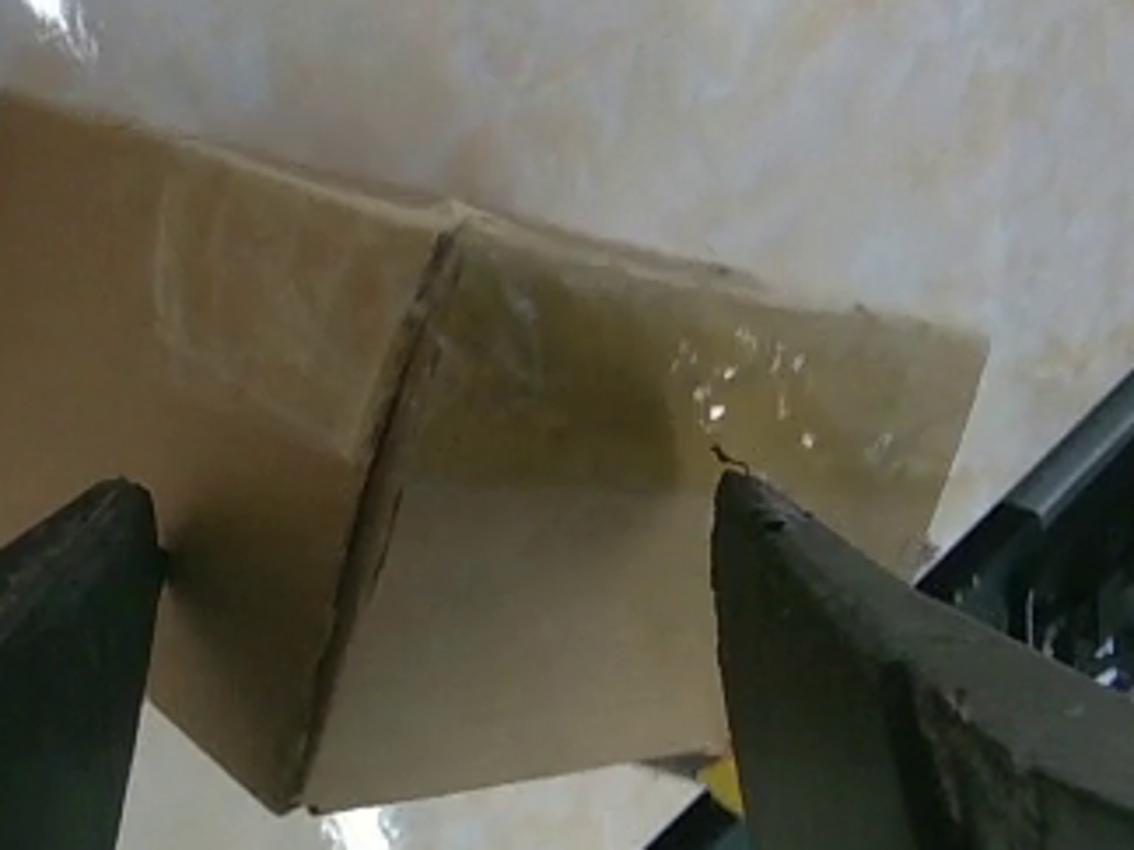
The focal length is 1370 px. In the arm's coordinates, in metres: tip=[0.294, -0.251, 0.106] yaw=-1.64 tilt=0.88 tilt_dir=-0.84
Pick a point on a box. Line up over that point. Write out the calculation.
Box: at (428, 431)
Where the gripper would land: (429, 513)
Gap right in the picture ≈ -0.010 m
Gap up in the picture ≈ 0.015 m
Picture right, in the arm's axes = (cos(yaw), sin(yaw)) = (cos(-1.64), sin(-1.64)) = (-0.069, -0.998)
Picture up, in the arm's axes = (-sin(yaw), cos(yaw)) = (0.998, -0.069)
Move = gap right * picture right + gap up * picture up = -0.010 * (-0.069, -0.998) + 0.015 * (0.998, -0.069) = (0.016, 0.009) m
Target = tip + move = (0.294, -0.251) + (0.016, 0.009) = (0.310, -0.242) m
Distance to move = sqrt(0.016^2 + 0.009^2) = 0.018 m
Lined up before moving (within 0.02 m)? 0.018 < 0.02, so yes
